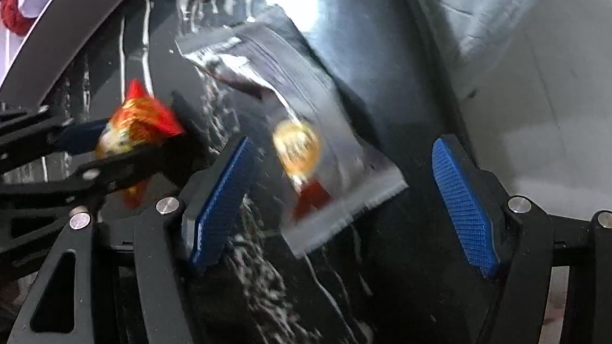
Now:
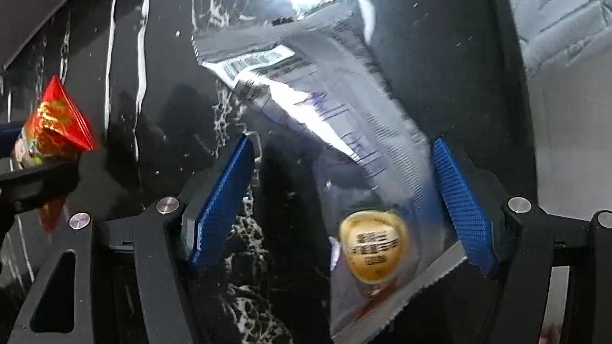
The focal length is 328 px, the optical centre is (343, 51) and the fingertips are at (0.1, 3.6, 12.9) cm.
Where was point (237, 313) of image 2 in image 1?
[237, 264]
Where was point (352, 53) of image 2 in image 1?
[285, 37]
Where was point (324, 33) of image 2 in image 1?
[262, 26]
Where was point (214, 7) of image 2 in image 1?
[194, 28]
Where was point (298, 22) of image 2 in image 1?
[248, 22]
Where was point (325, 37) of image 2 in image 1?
[262, 28]
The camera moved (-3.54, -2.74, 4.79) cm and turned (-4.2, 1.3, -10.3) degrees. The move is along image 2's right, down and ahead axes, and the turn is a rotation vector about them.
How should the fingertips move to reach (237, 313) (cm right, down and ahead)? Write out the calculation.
Same point in image 1: (237, 264)
Lens distortion: too large to triangulate
Estimated depth ≈ 11.7 cm
Right of the camera ≈ -5.2 cm
Down from the camera ≈ 12.9 cm
Offset = (right, down, depth) − fingertips = (-5.2, 12.9, 11.7) − (0.1, 3.6, 12.9) = (-5.3, 9.3, -1.2) cm
Between the fingers? no
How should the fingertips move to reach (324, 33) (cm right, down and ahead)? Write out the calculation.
Same point in image 1: (262, 26)
Lens distortion: small
Corrected for the turn = (262, 26) rotated by (4.2, -1.3, 10.3) degrees = (261, -13)
Shift in x = 261 − 324 = -63 px
Pixels from centre = 261 − 343 = -82 px
Depth = (focal length × move right − pixels from centre × move ahead) ÷ shift = (328 × (-3.54) − (-82) × 4.79) ÷ (-63) = (-1161.12 − (-392.78)) ÷ (-63) = -768.34 ÷ (-63) = 12.2 cm
Right of the camera = (x − centre x) × depth ÷ focal length = (324 − 343) × 12.2 ÷ 328 = -0.7 cm
Down from the camera = (y − centre y) × depth ÷ focal length = (33 − 51) × 12.2 ÷ 328 = -0.7 cm
Offset = (right, down, depth) − fingertips = (-0.7, -0.7, 12.2) − (0.1, 3.6, 12.9) = (-0.8, -4.3, -0.7) cm
Between the fingers? no
